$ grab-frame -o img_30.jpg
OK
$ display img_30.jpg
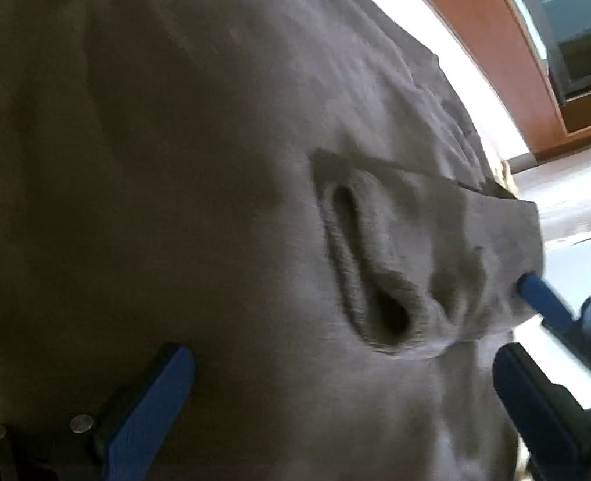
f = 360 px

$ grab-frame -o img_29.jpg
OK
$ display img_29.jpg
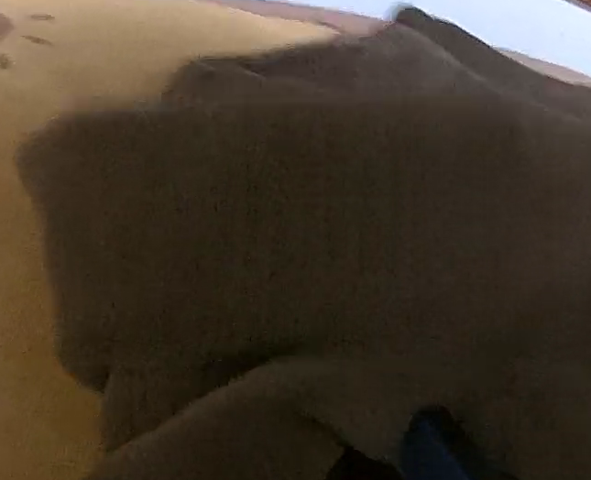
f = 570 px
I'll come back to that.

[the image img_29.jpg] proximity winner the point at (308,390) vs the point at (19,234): the point at (308,390)
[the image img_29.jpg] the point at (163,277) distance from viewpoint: 12.3 centimeters
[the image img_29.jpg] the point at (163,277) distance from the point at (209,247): 1.2 centimeters
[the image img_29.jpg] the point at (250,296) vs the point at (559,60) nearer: the point at (250,296)
